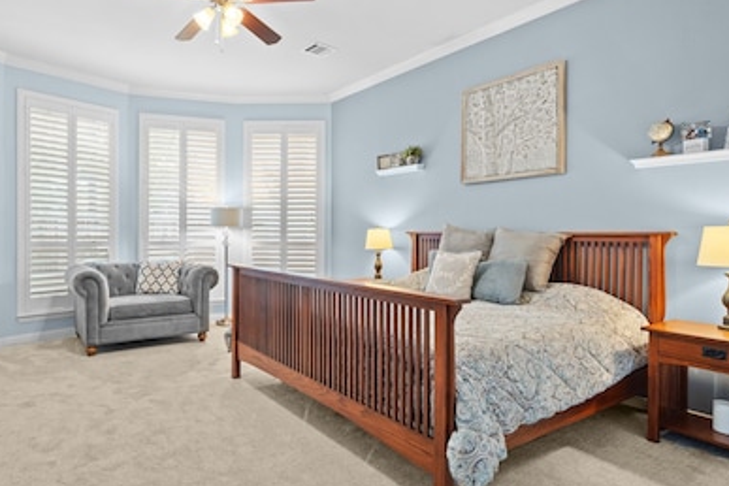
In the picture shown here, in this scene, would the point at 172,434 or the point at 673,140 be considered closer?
the point at 172,434

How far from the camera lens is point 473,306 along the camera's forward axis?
3.35 meters

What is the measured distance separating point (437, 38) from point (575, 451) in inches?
133

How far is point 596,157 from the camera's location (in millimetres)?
3745

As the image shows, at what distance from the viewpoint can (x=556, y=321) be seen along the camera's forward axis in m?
2.90

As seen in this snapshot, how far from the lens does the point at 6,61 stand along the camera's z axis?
13.5ft

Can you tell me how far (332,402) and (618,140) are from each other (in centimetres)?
256

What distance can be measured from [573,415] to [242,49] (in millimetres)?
3840

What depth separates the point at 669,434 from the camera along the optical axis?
10.1ft

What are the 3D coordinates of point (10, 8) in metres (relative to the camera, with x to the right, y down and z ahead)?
(-2.66, -1.77, 3.26)

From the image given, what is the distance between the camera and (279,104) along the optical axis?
6032 mm

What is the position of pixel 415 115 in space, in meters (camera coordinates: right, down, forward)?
(0.45, -1.26, 5.07)

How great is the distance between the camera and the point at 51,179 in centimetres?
450

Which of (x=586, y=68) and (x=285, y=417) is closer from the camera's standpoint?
(x=285, y=417)

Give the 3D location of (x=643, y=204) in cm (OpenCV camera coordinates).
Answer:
(171, -25, 352)

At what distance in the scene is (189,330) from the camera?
15.1ft

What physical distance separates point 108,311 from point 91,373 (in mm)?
709

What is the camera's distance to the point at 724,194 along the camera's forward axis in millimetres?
3203

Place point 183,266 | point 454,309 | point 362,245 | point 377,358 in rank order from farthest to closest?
point 362,245 → point 183,266 → point 377,358 → point 454,309

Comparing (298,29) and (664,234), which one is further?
(298,29)

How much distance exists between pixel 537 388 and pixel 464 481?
0.64 metres

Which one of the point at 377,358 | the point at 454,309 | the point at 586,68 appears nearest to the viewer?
the point at 454,309

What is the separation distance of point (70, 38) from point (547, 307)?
427cm
